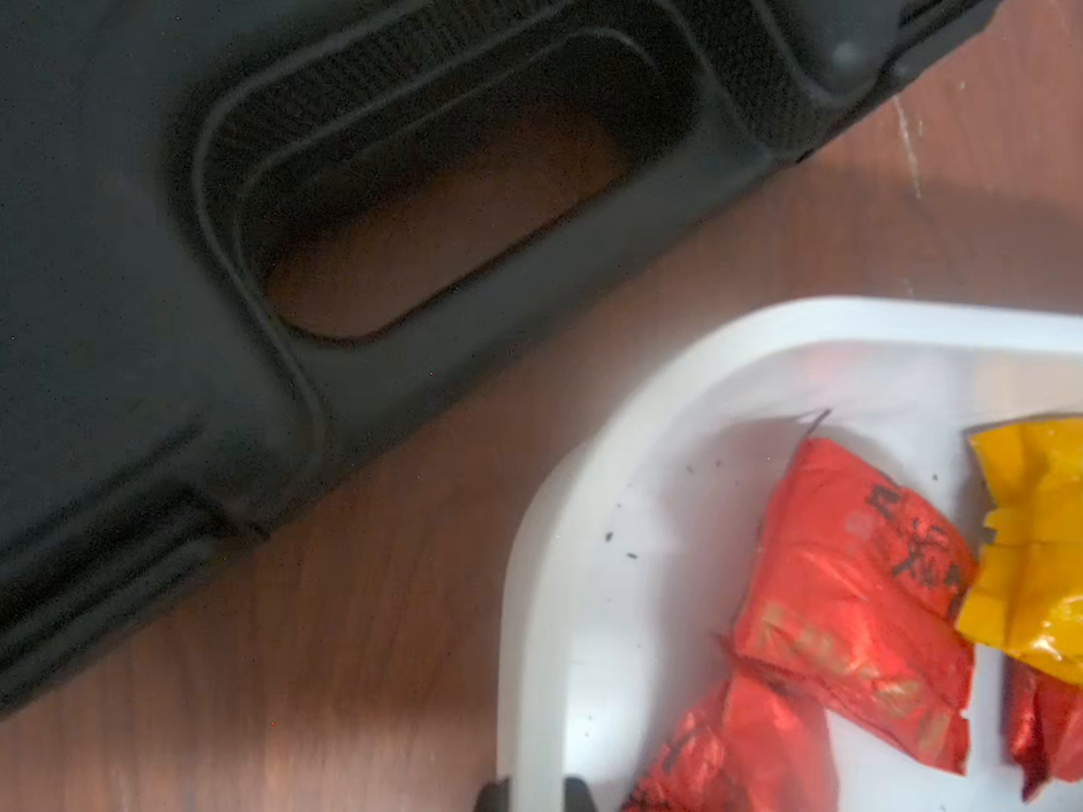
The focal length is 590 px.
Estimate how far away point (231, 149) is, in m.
0.077
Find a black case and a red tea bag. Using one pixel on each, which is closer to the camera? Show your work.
Black case: pixel (33, 123), depth ~ 6.4 cm
Red tea bag: pixel (864, 565), depth ~ 13.8 cm
Depths: 6.4 < 13.8
Answer: black case
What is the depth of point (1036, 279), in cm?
18.9
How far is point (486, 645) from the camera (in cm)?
13.7
